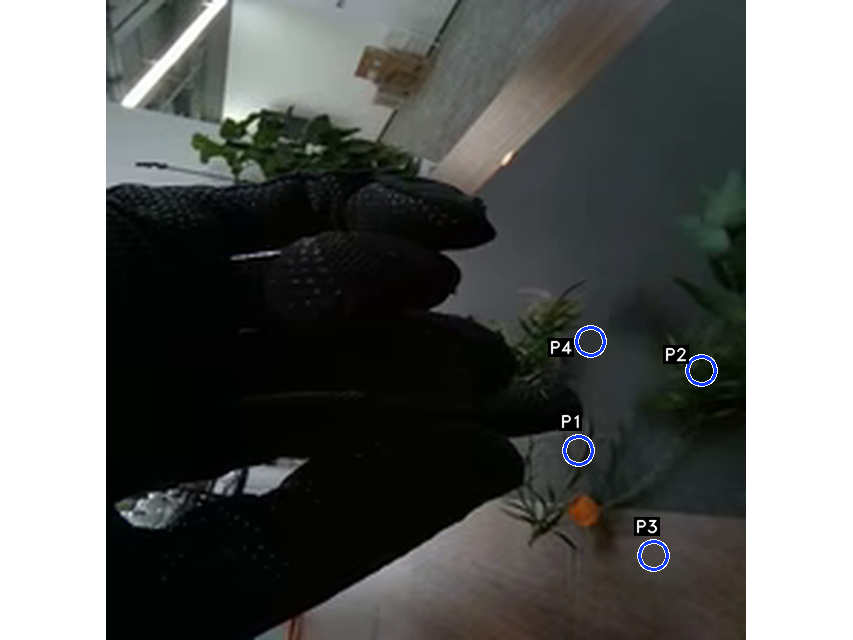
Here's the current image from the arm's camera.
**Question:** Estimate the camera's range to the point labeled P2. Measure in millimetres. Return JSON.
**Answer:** {"value_mm": 129}

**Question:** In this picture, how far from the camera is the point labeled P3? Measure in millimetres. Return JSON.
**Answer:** {"value_mm": 122}

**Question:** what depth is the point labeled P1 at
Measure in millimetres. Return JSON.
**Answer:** {"value_mm": 157}

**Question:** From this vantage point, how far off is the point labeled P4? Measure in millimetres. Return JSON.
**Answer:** {"value_mm": 173}

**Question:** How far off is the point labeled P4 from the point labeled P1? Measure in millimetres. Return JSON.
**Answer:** {"value_mm": 55}

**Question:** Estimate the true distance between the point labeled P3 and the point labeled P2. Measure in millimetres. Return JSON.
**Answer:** {"value_mm": 71}

